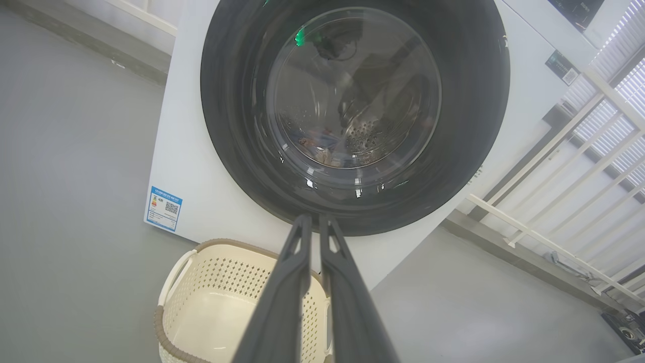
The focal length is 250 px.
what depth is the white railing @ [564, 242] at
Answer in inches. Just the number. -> 61.7
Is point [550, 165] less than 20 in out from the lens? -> No.
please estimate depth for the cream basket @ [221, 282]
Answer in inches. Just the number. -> 20.2
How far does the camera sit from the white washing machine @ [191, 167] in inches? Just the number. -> 18.7
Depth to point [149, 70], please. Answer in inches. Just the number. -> 42.8
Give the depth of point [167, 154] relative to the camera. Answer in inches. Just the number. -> 18.3
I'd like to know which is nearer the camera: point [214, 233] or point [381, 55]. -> point [381, 55]
